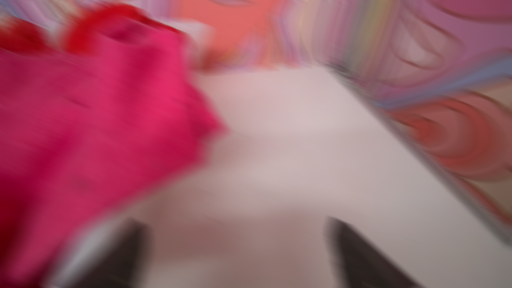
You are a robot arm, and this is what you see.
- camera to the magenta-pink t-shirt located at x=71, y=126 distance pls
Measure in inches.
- 5.0 inches or so.
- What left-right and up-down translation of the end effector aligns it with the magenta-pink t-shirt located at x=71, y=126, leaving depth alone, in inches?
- 4.2 inches left and 1.0 inches up should do it.
